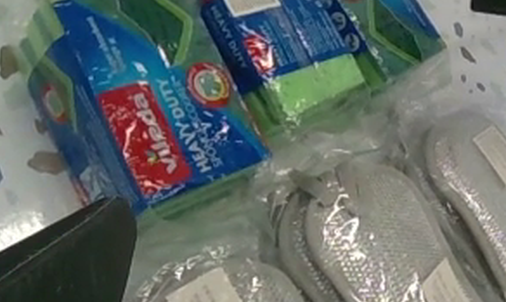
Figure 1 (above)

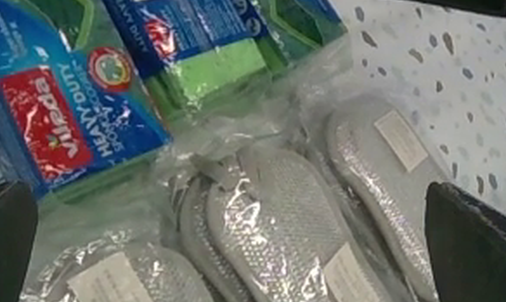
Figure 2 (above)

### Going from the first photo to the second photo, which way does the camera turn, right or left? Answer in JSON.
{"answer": "right"}

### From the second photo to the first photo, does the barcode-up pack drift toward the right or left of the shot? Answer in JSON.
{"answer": "right"}

